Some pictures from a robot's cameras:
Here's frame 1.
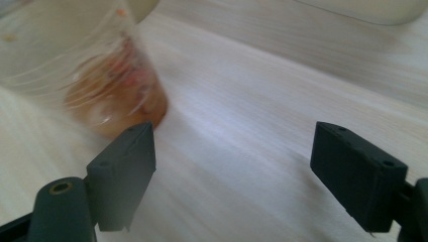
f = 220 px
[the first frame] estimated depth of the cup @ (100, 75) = 10.5 centimeters
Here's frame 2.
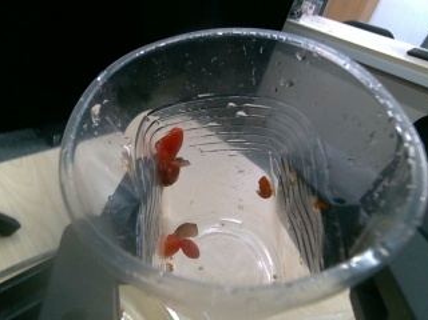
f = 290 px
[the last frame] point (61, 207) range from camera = 38.5 centimeters
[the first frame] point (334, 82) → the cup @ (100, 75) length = 14.2 centimeters
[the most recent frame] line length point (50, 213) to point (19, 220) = 3.6 centimeters
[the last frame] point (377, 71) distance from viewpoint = 148.8 centimeters
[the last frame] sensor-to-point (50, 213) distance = 37.4 centimeters
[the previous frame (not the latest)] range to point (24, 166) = 15.1 centimeters
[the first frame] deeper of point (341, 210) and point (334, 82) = point (334, 82)
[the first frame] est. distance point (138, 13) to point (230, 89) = 12.5 centimeters
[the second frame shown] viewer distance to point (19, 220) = 35.7 centimeters
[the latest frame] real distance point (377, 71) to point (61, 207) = 158.6 centimeters
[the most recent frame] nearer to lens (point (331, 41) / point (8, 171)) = point (8, 171)
